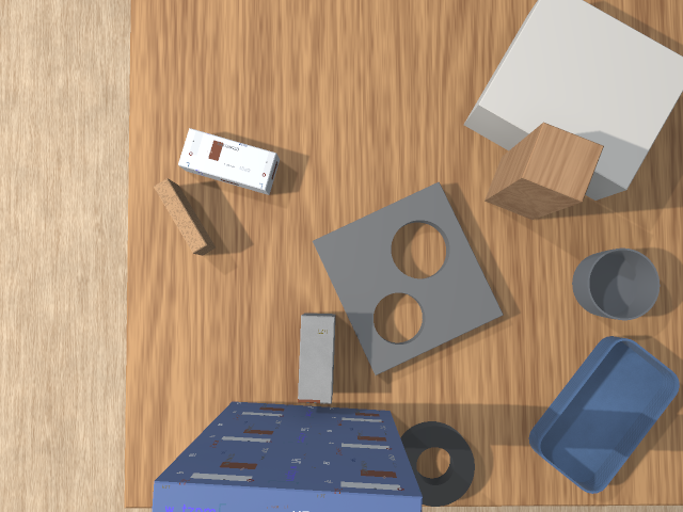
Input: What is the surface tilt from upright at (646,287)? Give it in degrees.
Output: about 2 degrees
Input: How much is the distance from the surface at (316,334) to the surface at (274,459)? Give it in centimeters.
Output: about 13.7 centimetres
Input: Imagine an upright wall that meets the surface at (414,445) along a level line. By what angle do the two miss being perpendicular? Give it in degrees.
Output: about 0 degrees
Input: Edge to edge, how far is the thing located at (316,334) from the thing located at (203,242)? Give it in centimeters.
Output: about 10.0 centimetres
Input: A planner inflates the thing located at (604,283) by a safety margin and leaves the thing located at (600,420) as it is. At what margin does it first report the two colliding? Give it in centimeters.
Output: about 1.6 centimetres
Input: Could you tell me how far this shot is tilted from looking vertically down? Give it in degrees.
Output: about 3 degrees
